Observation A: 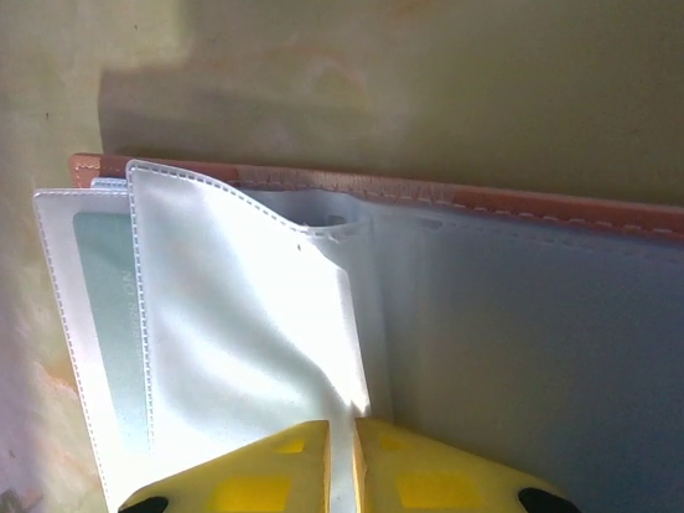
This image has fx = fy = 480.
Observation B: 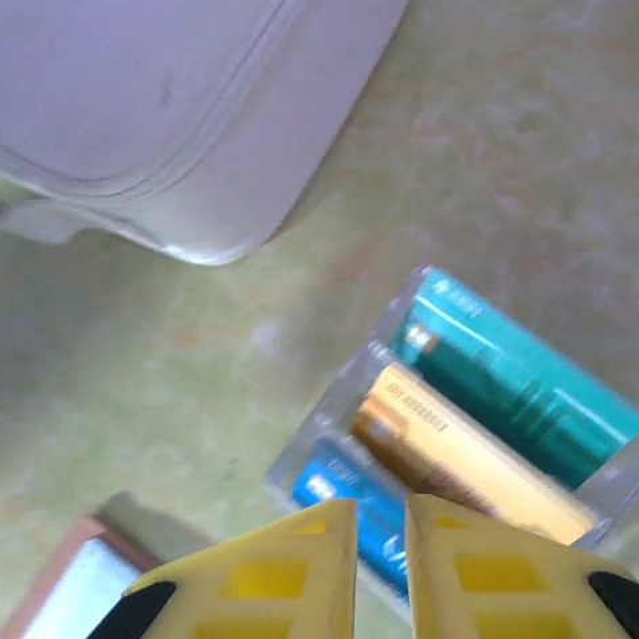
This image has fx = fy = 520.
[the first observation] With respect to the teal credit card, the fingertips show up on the right side of the frame.
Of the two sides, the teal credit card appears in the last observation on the right.
